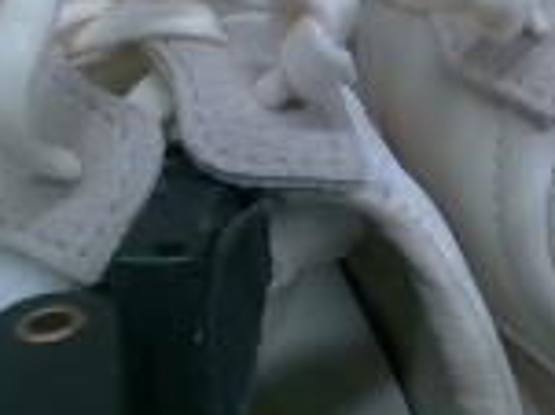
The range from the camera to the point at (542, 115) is 8.4 centimeters.
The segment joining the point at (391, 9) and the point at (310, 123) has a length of 3.4 centimeters.
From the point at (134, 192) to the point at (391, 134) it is 3.2 centimeters.
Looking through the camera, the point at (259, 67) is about 8.7 centimeters away.
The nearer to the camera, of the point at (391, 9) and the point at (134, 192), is the point at (134, 192).
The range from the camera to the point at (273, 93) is 8.4 centimeters.
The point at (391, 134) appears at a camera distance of 9.6 centimeters.
